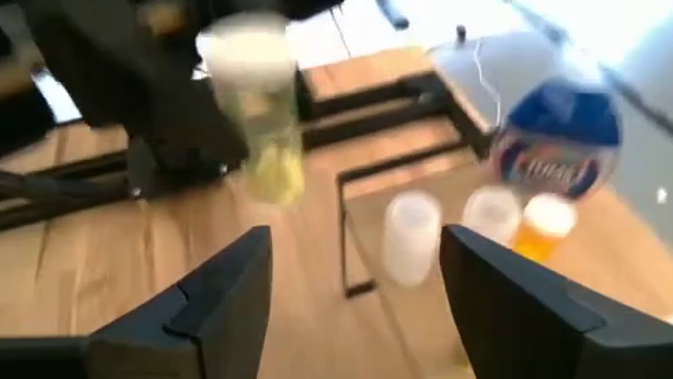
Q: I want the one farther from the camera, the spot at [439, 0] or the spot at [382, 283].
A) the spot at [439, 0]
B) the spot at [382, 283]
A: A
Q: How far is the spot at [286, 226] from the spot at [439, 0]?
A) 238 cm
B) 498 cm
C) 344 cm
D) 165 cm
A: A
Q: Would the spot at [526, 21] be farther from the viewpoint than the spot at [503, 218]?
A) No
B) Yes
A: B
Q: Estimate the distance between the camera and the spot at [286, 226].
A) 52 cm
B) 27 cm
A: A
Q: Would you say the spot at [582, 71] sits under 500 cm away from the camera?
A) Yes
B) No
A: A
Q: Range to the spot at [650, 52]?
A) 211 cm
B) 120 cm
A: A
